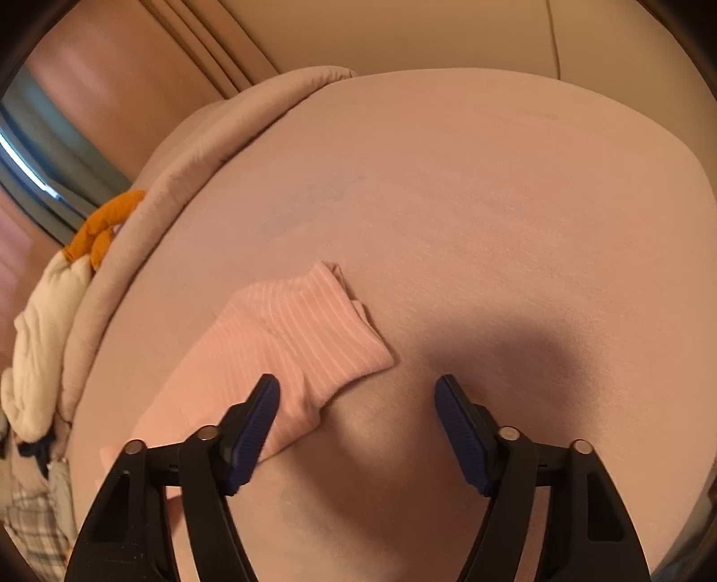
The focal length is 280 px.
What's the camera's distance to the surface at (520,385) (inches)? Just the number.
3.9
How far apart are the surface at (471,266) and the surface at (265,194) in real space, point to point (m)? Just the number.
0.231
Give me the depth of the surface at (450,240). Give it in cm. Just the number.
14.4
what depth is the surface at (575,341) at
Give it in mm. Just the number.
94
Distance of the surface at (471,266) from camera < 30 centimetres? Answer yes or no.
Yes
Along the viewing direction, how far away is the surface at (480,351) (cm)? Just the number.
11.3
